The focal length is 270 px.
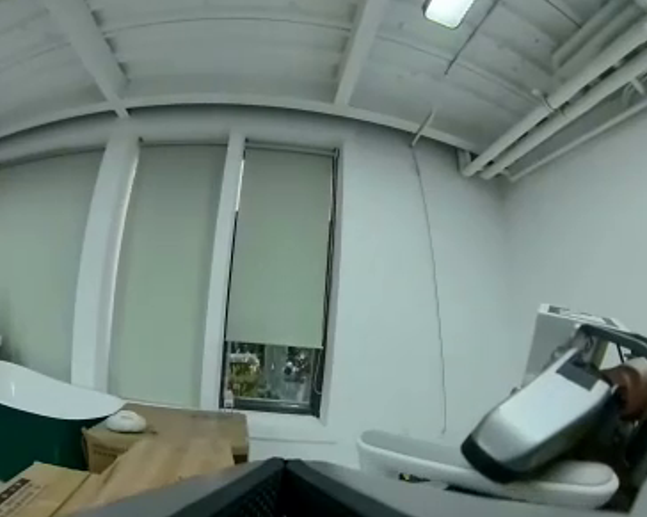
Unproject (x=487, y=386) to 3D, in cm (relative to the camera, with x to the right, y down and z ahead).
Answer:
(142.8, 98.4, 196.9)

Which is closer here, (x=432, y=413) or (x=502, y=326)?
(x=432, y=413)

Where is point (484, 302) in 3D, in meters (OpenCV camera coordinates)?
(1.347, 0.311, 2.127)

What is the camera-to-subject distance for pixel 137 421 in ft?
2.77

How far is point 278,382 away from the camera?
1832mm

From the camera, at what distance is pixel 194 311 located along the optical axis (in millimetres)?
1718

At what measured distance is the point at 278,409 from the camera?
5.823 feet

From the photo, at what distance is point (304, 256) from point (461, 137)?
164.6 cm

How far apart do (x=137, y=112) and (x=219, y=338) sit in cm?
197.9

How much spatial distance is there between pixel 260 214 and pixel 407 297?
1.26 meters

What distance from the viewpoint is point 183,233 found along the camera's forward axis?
184.9 cm

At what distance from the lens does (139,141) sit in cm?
193.8

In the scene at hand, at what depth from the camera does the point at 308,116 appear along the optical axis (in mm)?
2157

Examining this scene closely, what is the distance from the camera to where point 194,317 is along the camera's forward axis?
1.71 m

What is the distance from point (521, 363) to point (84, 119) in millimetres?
4263

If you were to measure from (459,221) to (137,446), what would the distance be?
8.379 ft

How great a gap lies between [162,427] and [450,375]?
201.7cm

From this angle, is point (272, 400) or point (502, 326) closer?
point (272, 400)

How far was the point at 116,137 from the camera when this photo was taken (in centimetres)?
179.2

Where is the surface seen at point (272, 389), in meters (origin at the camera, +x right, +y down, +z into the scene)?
(-0.363, 0.976, 1.809)
